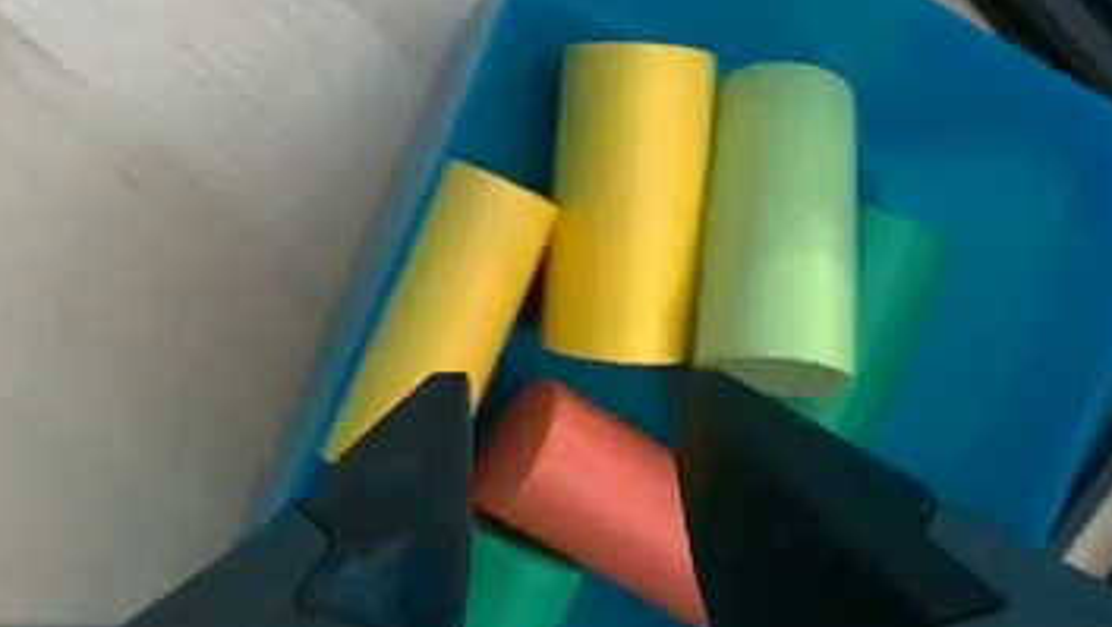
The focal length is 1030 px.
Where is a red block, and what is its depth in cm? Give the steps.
Pixel: (596, 493)
Edge pixels: (578, 567), (648, 439)
Apparent span = sqrt((648 - 578)^2 + (567 - 439)^2) = 146 px
Physical span ≈ 2.8 cm
Distance = focal length * physical span / apparent span = 1030 * 2.8 / 146 = 19.8 cm
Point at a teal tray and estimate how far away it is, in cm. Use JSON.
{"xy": [1034, 291], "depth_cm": 19.5}
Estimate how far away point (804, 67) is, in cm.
20.1
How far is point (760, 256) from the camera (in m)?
0.190
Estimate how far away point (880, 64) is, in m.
0.191
